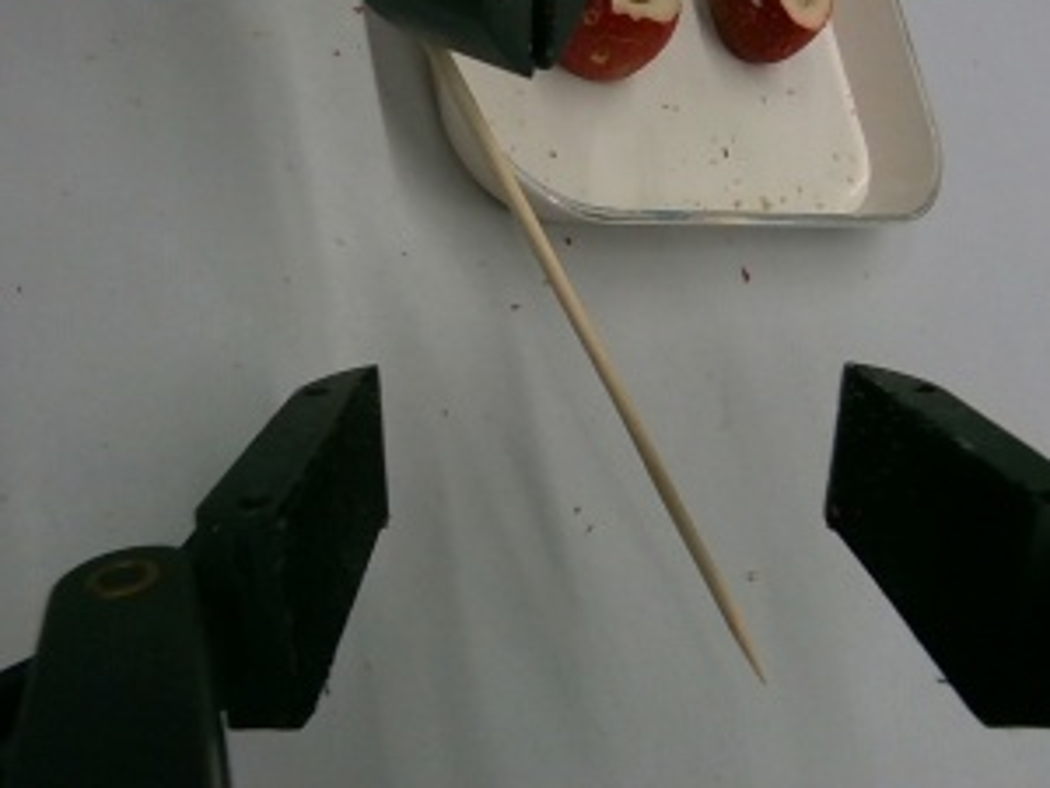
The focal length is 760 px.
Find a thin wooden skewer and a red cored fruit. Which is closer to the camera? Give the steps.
Thin wooden skewer: at (484, 134), depth ≈ 13.1 cm
Red cored fruit: at (775, 8), depth ≈ 18.1 cm
Depths: 13.1 < 18.1
Closer: thin wooden skewer
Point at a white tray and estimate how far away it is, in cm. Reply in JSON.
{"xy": [719, 141], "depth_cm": 18.7}
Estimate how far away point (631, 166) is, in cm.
17.0
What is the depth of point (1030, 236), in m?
0.264
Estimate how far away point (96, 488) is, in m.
0.107
